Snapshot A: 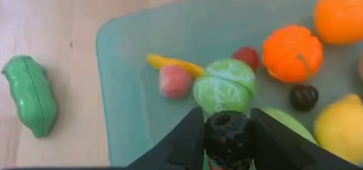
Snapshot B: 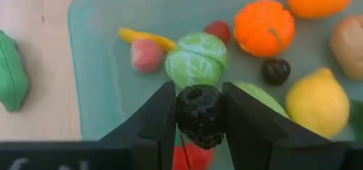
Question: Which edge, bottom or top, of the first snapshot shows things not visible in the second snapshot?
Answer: top

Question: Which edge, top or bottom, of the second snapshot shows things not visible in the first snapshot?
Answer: bottom

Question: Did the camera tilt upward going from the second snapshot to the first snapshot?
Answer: yes

